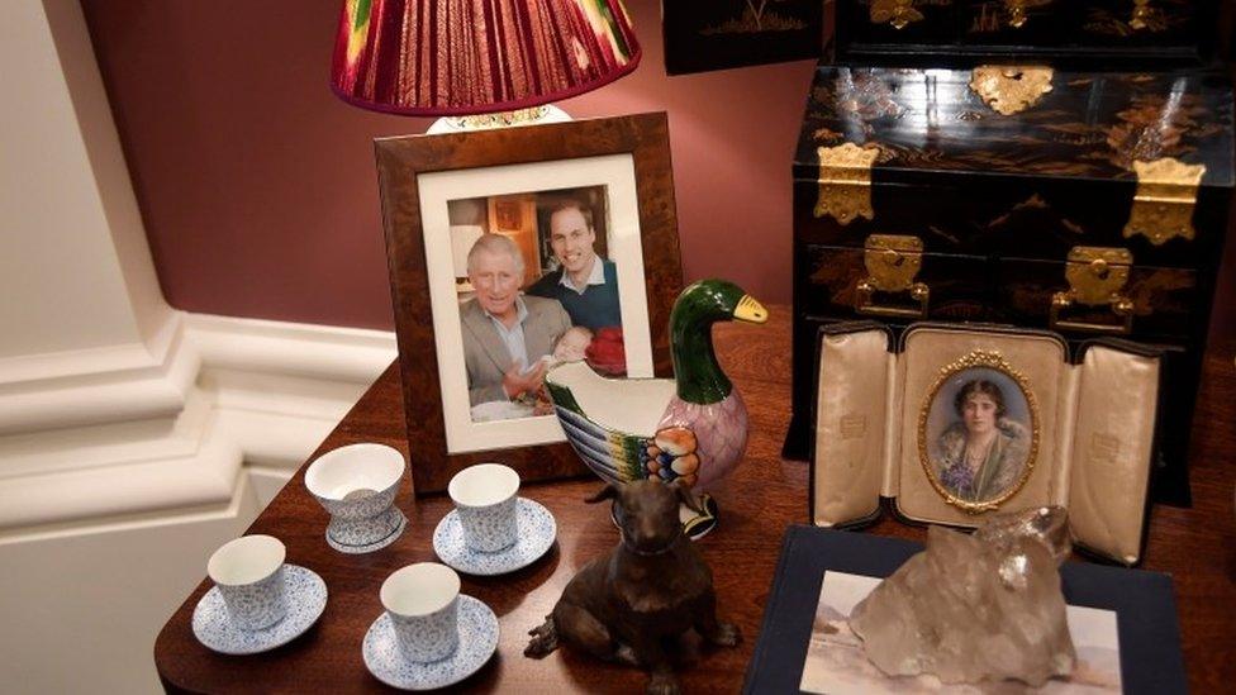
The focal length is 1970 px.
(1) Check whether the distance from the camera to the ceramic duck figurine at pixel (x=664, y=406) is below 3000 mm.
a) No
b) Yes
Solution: b
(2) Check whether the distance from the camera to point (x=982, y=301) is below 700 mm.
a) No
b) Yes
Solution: a
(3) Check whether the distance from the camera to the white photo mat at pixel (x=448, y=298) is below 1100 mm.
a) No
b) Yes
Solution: a
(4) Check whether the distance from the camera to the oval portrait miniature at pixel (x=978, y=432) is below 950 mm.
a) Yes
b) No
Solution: b
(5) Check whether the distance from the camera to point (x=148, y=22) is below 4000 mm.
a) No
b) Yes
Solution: b
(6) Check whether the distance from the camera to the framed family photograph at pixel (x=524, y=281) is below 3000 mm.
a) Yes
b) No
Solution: a
